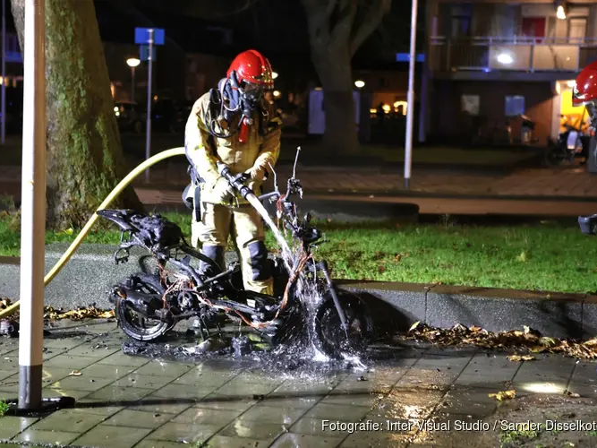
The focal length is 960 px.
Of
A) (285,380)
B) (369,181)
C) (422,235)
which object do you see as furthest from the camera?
(369,181)

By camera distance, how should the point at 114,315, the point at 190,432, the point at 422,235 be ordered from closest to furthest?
the point at 190,432
the point at 114,315
the point at 422,235

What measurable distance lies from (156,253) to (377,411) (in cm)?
233

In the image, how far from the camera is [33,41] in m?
5.47

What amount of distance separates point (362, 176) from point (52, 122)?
47.6 feet

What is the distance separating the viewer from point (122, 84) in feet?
176

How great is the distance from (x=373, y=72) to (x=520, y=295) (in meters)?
45.4

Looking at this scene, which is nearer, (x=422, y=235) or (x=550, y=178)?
(x=422, y=235)

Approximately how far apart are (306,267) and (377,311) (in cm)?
121

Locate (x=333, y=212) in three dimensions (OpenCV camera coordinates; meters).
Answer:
(0.50, -0.16, 13.67)

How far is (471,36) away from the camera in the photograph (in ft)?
130

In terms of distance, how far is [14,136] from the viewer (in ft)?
132

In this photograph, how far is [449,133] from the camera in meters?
41.2

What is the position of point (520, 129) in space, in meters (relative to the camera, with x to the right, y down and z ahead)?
(9.16, -3.90, 39.83)

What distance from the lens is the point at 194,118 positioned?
7.10m

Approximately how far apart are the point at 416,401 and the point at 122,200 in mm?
5838

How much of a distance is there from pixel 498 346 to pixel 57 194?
18.4 feet

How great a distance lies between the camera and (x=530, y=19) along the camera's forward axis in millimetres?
39519

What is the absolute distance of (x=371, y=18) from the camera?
2976 centimetres

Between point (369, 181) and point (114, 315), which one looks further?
point (369, 181)

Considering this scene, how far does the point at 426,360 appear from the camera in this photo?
7.03 m

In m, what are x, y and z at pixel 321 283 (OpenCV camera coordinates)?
(0.17, 0.43, 6.96)

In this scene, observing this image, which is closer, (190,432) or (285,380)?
(190,432)
